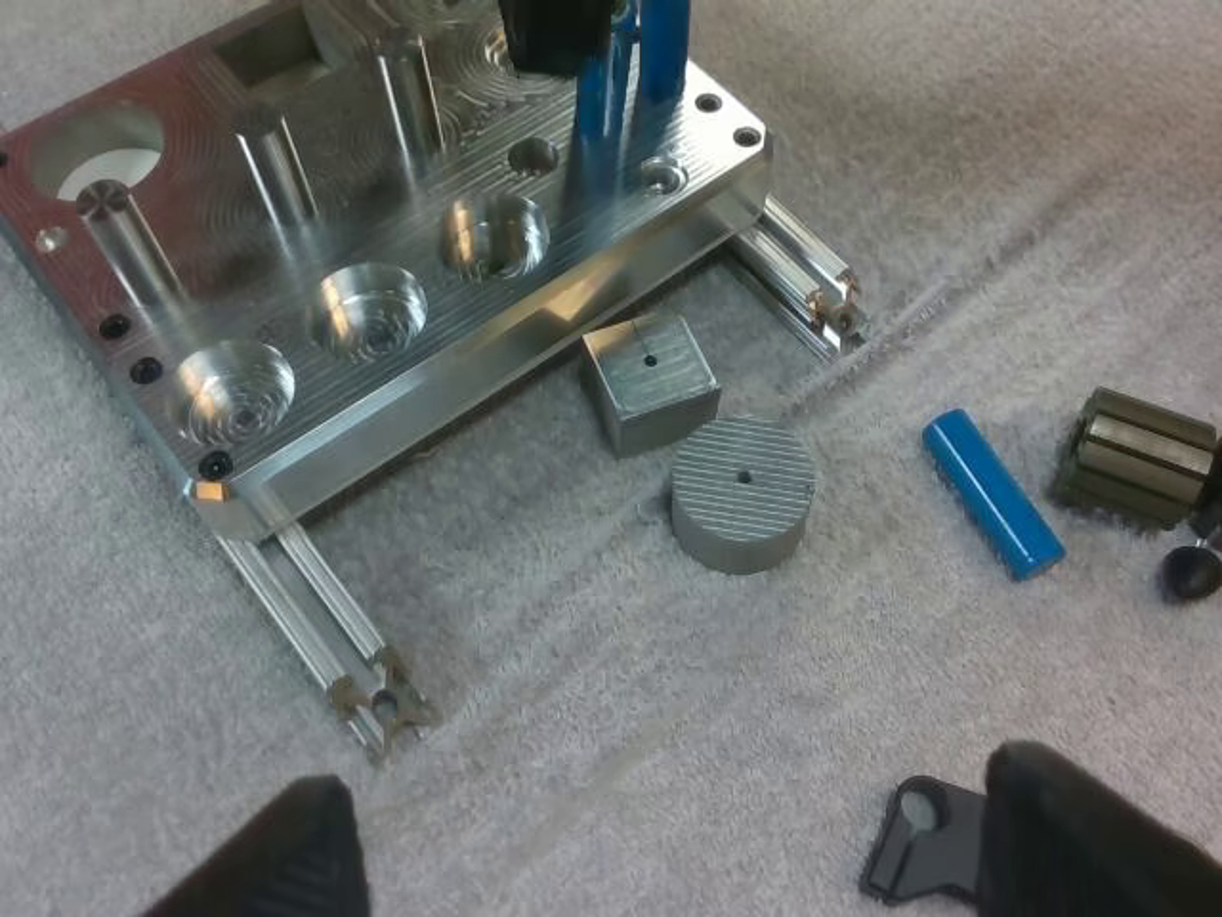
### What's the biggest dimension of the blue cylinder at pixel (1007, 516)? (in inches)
Around 2.6 inches

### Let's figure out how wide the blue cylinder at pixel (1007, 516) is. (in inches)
Around 0.7 inches

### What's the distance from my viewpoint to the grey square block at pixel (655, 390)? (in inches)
Around 16.3 inches

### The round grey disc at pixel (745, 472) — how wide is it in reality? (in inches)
Around 1.9 inches

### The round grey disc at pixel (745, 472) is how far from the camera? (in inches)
Around 15.7 inches

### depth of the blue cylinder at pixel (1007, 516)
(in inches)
Around 16.0 inches

